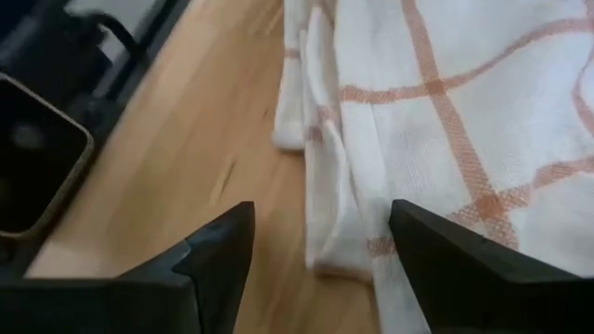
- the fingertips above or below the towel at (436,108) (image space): Below.
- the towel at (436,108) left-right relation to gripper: Right.
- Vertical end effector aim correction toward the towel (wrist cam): Up.
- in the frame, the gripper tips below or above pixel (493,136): Below.
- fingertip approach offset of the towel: 24 mm.
